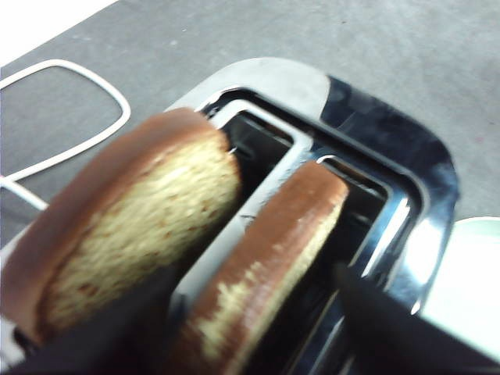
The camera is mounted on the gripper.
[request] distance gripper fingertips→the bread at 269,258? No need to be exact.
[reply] 0.02 meters
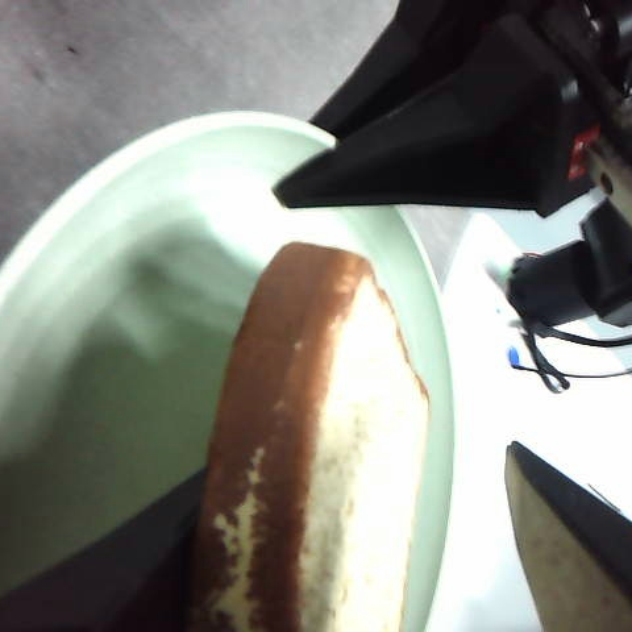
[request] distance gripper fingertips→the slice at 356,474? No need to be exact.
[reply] 0.03 meters
